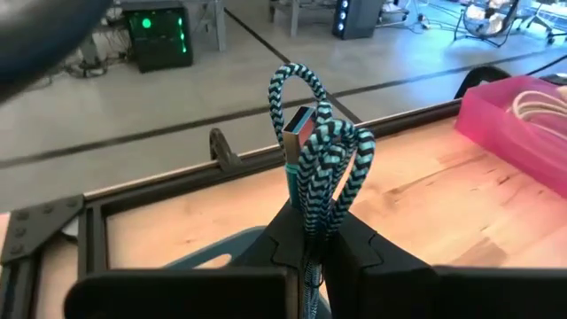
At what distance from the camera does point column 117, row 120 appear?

1.919 meters

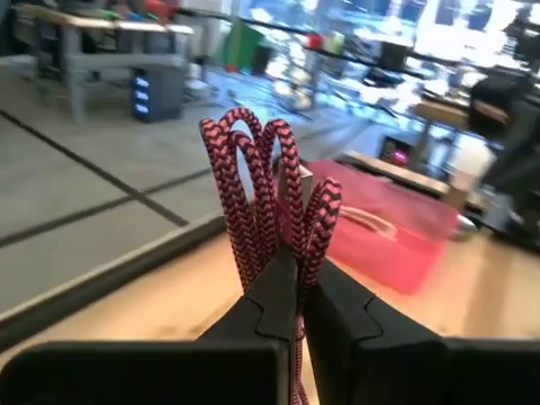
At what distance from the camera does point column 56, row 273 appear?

1.568 meters

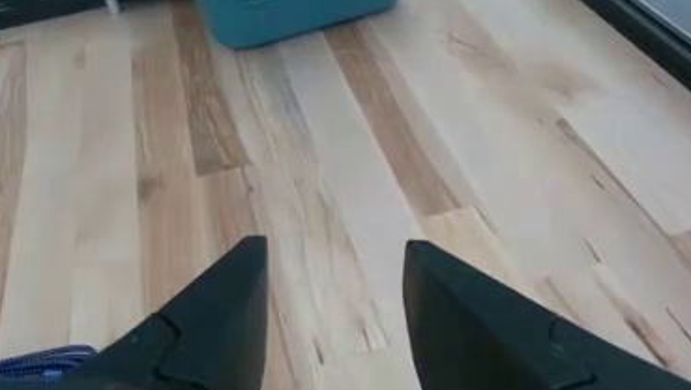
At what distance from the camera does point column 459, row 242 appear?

0.372 meters

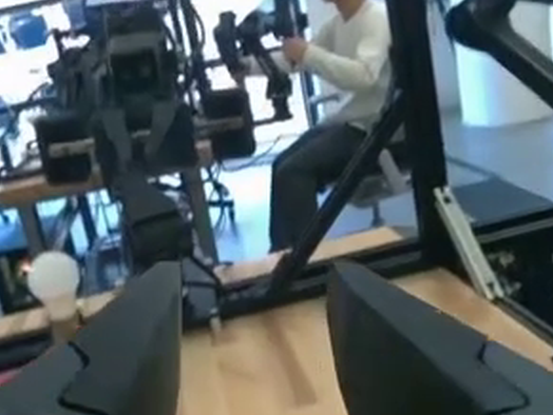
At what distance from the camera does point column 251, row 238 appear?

3.255 meters

